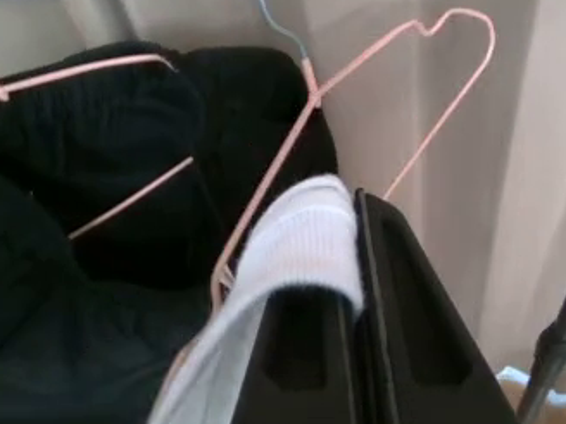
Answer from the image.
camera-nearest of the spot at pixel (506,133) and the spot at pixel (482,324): spot at pixel (506,133)
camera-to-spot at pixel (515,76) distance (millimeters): 562
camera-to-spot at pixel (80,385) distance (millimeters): 493
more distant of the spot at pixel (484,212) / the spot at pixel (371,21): spot at pixel (484,212)
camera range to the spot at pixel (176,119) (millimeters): 496
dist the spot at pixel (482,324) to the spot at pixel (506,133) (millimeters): 450
